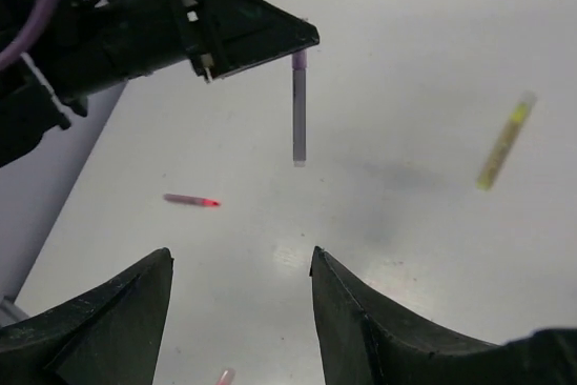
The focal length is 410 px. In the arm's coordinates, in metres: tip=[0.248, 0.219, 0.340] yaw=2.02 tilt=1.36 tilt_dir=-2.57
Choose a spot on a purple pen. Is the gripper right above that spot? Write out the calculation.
Purple pen: pixel (301, 56)
Where the gripper would land: (416, 354)
Error right in the picture ≈ -0.014 m
Error up in the picture ≈ 0.208 m
Picture right, in the arm's axes = (cos(yaw), sin(yaw)) = (cos(2.02), sin(2.02)) = (-0.434, 0.901)
Picture up, in the arm's axes = (-sin(yaw), cos(yaw)) = (-0.901, -0.434)
Move = error right × picture right + error up × picture up = -0.014 × (-0.434, 0.901) + 0.208 × (-0.901, -0.434) = (-0.181, -0.103) m
New position = tip + move = (0.248, 0.219) + (-0.181, -0.103) = (0.067, 0.116) m
Distance to move = √((-0.181)² + (-0.103)²) = 0.208 m
Lined up (within 0.02 m)? 0.208 ≥ 0.02, so no
